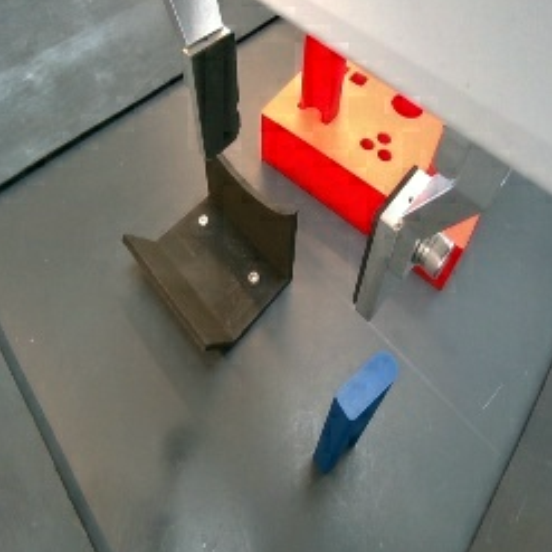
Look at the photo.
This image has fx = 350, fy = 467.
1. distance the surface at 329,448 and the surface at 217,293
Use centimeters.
15.1 cm.
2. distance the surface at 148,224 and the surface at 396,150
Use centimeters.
26.6 cm.
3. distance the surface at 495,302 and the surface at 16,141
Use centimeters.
52.5 cm.
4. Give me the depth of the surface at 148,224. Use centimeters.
37.0 cm.
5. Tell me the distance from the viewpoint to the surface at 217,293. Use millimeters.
327 mm.
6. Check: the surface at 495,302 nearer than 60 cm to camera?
Yes.
